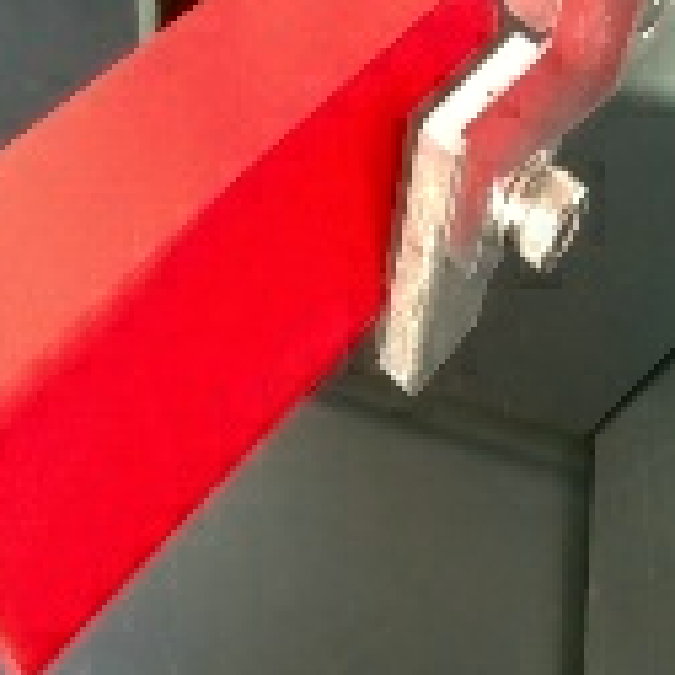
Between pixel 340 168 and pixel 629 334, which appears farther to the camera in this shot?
pixel 629 334

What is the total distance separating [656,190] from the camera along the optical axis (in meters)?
0.269

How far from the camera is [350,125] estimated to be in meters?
0.122

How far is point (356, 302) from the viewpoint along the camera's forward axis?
13.4 cm

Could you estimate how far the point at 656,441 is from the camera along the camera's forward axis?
0.268 m

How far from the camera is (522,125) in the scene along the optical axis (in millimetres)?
112

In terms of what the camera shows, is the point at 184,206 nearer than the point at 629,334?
Yes

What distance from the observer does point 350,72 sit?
0.120 m

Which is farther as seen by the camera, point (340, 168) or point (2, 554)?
point (340, 168)

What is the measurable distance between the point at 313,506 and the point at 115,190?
0.583ft

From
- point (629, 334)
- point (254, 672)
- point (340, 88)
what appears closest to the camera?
point (340, 88)

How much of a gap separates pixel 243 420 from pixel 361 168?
3.3 centimetres

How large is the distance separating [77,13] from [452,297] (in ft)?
0.656

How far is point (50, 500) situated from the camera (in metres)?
0.100

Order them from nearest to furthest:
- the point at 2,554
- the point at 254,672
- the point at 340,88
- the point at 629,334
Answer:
the point at 2,554 < the point at 340,88 < the point at 254,672 < the point at 629,334

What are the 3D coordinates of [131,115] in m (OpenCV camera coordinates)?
(-0.028, -0.023, 0.114)

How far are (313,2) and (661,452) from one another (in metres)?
0.182

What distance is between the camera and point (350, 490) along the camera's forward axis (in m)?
0.279

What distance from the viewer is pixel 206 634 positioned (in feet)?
0.825

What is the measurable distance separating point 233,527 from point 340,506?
0.035 m

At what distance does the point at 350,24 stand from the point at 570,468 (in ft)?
0.632

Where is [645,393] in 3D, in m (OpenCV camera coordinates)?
(0.097, 0.014, 0.278)

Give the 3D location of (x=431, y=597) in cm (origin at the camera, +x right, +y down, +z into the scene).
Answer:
(2.9, 6.1, 26.5)
